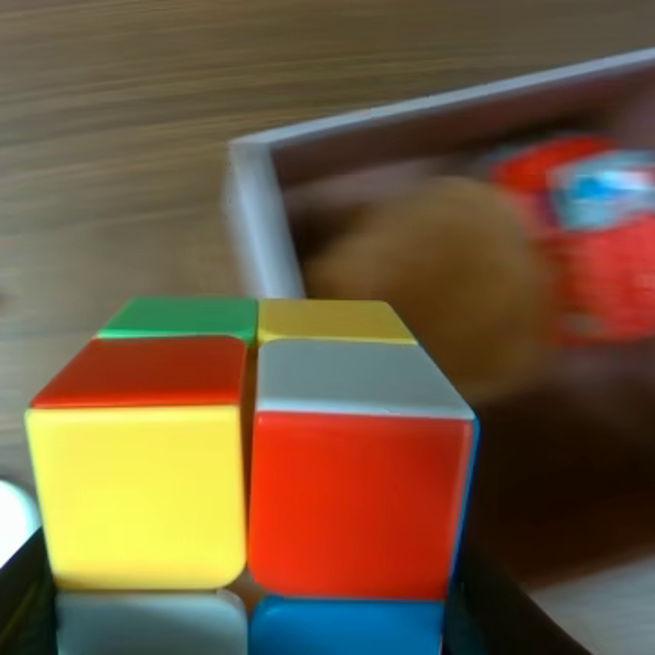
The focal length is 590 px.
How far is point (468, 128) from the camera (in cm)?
26.6
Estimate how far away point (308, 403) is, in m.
0.064
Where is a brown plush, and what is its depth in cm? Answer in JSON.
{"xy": [433, 253], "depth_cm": 23.0}
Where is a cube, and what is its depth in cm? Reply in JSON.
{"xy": [131, 419], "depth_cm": 6.4}
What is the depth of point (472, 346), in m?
0.226
